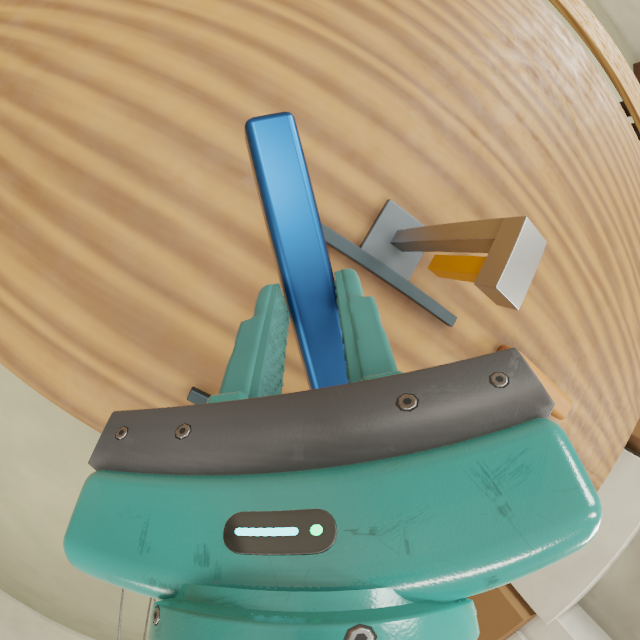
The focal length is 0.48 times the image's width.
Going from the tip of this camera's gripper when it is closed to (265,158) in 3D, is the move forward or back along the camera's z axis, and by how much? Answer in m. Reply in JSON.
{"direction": "back", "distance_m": 0.022}

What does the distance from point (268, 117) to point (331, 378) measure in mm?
137

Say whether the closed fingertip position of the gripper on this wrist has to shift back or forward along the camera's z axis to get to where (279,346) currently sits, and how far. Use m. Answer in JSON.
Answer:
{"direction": "back", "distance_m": 0.029}

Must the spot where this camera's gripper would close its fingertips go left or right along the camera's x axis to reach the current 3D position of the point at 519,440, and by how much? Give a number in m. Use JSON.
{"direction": "right", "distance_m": 0.040}

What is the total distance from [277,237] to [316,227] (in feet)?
0.06

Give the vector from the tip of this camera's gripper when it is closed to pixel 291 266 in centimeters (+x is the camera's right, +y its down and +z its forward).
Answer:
(-0.9, -1.2, -0.9)

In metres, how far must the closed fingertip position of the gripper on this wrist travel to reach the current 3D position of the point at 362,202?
0.21

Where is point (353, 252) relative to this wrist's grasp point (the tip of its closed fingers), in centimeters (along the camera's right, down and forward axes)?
(3.9, -5.7, 16.1)

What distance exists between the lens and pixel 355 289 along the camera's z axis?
126 mm

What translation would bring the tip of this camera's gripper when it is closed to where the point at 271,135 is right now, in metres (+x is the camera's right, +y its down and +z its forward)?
(-0.019, -0.075, -0.024)

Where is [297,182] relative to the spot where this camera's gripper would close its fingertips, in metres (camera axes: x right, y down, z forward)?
(-0.006, -0.052, -0.017)

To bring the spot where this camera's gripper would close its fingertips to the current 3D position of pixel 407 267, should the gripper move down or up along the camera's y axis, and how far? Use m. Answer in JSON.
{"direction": "up", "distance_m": 0.046}

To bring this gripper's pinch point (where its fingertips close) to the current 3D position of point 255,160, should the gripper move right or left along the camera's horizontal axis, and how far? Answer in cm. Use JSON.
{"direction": "left", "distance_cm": 2.6}

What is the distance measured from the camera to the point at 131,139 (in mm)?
248

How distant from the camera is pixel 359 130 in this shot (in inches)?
11.77

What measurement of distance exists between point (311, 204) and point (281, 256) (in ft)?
0.10

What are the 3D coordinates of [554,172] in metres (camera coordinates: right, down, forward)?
(0.394, -0.248, 0.370)

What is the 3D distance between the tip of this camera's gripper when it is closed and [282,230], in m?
0.03

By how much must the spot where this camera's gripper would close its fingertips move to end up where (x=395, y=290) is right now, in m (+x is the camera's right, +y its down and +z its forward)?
(0.091, -0.021, 0.194)

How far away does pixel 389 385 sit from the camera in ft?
0.21
